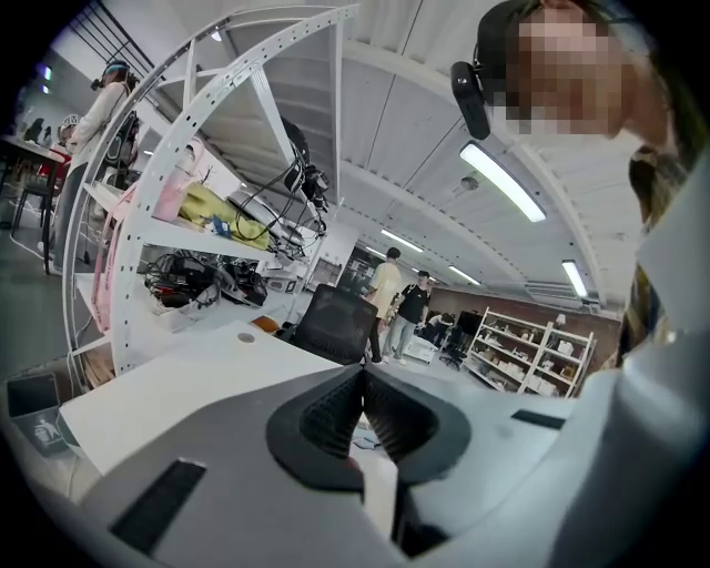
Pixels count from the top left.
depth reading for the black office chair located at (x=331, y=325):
1.11 meters
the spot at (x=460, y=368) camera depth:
3.99 meters
